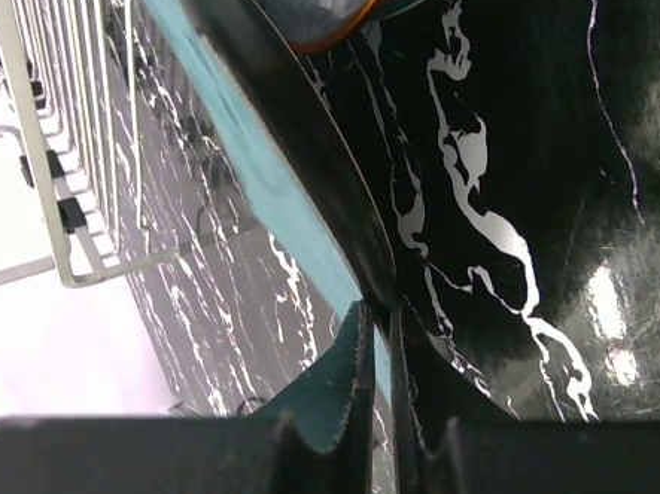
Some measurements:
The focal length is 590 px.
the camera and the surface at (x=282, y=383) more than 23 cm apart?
Yes.
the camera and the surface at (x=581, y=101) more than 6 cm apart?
Yes.
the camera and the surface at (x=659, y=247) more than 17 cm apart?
No.
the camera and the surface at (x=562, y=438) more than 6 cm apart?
No.
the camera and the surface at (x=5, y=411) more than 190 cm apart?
No.
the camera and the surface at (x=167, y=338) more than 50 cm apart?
Yes.
